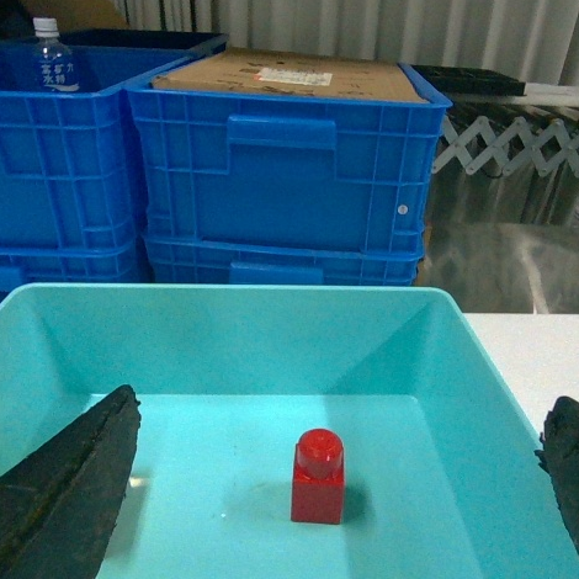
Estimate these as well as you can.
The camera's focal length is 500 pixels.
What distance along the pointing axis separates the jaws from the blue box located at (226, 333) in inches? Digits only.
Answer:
9.2
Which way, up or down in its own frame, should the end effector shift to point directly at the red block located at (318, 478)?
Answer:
down
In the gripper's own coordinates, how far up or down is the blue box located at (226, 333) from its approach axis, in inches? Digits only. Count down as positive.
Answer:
5.7
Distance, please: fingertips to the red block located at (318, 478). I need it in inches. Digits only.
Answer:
7.9
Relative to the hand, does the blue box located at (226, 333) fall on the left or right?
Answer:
left
